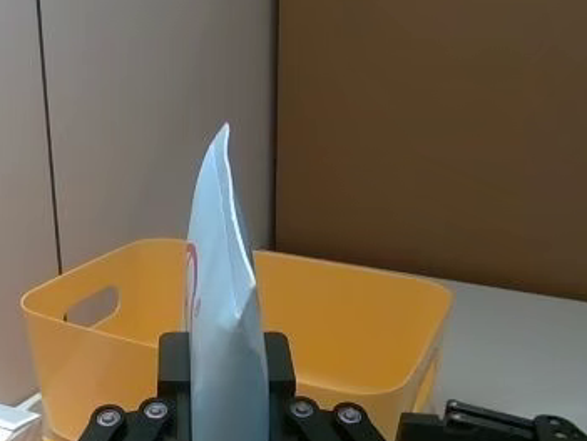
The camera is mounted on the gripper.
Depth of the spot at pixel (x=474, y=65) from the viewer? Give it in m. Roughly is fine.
The spot at pixel (x=474, y=65) sits 0.81 meters from the camera.
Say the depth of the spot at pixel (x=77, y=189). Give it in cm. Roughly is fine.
The distance from the camera to the spot at pixel (x=77, y=189) is 59 centimeters.
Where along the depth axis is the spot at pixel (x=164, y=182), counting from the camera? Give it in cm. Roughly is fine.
The spot at pixel (x=164, y=182) is at a depth of 73 centimeters.
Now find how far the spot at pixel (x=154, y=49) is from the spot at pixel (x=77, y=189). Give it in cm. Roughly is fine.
The distance from the spot at pixel (x=77, y=189) to the spot at pixel (x=154, y=49) is 18 centimeters.
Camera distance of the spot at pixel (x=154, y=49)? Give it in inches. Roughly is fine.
The distance between the lens and the spot at pixel (x=154, y=49) is 27 inches.
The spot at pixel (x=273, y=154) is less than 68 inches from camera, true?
Yes.
